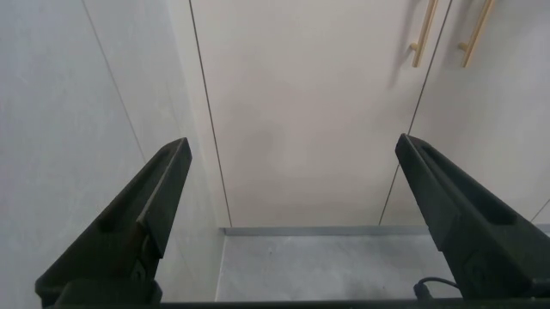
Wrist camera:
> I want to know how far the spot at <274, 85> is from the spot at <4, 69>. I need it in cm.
about 36.9 cm
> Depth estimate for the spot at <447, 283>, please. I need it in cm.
about 70.8 cm
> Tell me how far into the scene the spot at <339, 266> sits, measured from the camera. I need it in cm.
about 75.0 cm
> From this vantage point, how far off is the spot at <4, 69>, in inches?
about 6.0 in
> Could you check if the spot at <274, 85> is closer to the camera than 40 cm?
no
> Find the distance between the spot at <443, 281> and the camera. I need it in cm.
about 70.9 cm
